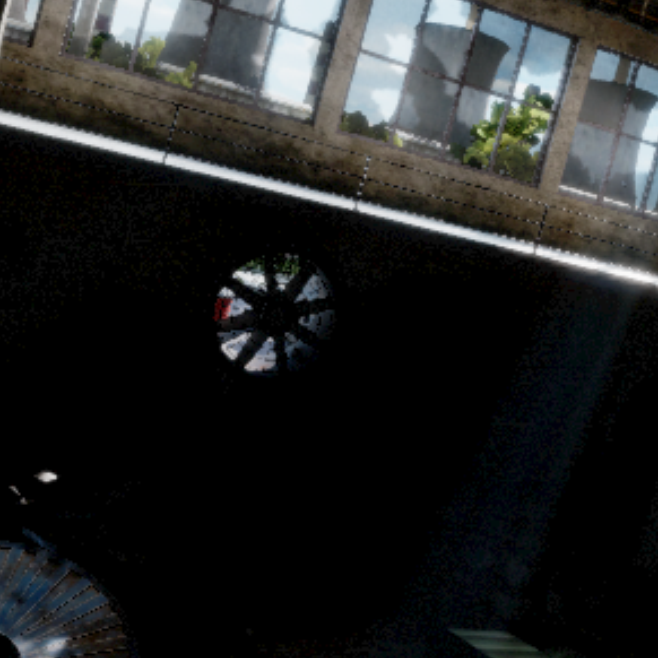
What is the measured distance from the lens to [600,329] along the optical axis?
13.2m

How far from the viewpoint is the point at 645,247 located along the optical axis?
13004 millimetres

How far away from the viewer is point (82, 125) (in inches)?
376

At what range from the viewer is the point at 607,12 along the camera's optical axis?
37.1ft

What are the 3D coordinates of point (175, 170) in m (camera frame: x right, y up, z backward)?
(-1.69, 1.78, -7.71)

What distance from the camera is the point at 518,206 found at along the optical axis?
39.3ft

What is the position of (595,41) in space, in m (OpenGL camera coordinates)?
(4.50, 4.86, -11.49)

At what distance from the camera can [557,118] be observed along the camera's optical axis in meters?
11.8

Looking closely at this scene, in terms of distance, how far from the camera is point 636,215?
12830 millimetres

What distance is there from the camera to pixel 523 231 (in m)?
12.1

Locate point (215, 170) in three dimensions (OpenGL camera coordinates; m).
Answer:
(-1.42, 2.04, -8.84)

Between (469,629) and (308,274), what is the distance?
5203 millimetres

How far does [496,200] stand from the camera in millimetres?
11814
